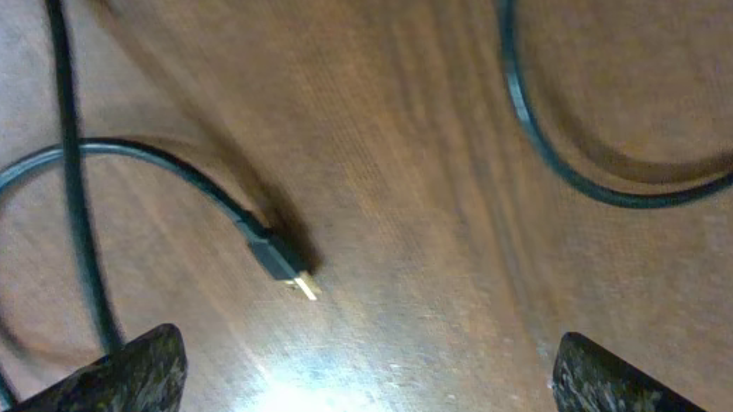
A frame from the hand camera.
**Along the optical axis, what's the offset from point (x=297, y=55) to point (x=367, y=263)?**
2.5 cm

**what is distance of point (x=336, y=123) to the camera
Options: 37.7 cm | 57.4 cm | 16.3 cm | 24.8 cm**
16.3 cm

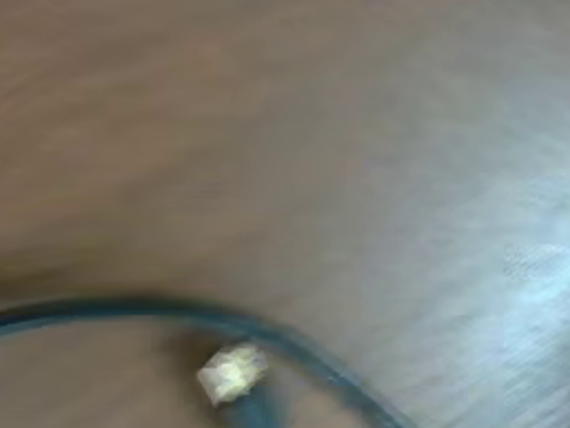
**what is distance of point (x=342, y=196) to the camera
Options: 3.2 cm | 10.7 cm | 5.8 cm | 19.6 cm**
19.6 cm

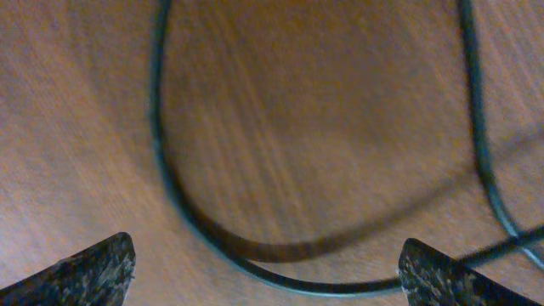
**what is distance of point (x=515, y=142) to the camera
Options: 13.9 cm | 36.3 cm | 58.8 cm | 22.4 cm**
13.9 cm

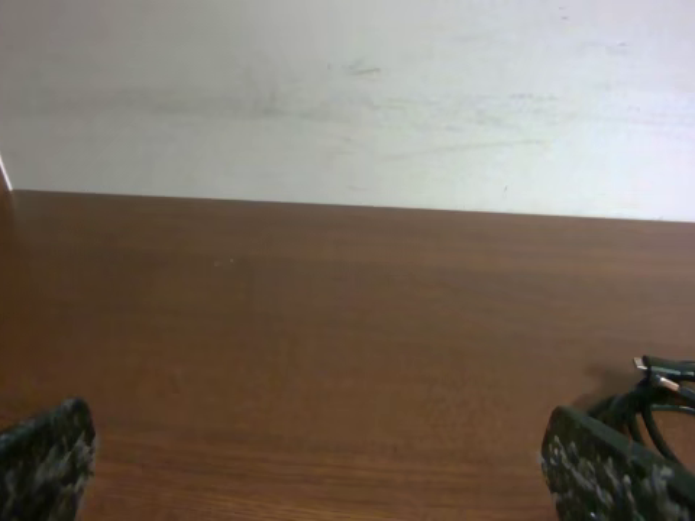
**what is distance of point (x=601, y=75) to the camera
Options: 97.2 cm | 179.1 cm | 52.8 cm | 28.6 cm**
52.8 cm

